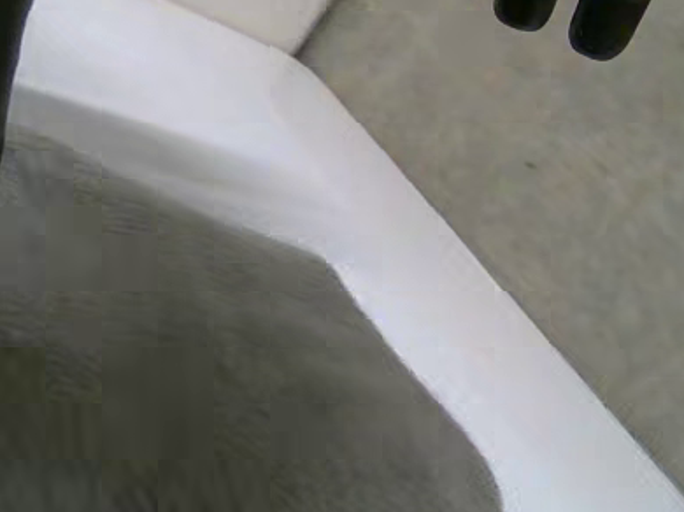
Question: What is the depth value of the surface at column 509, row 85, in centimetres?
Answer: 69.1 cm

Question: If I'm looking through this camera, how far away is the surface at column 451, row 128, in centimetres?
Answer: 73.0 cm

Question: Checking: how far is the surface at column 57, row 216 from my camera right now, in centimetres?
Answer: 32.4 cm

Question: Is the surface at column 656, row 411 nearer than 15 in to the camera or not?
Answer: No

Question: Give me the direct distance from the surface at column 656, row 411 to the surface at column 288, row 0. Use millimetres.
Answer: 595 mm

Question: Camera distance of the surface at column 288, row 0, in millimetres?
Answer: 822 mm

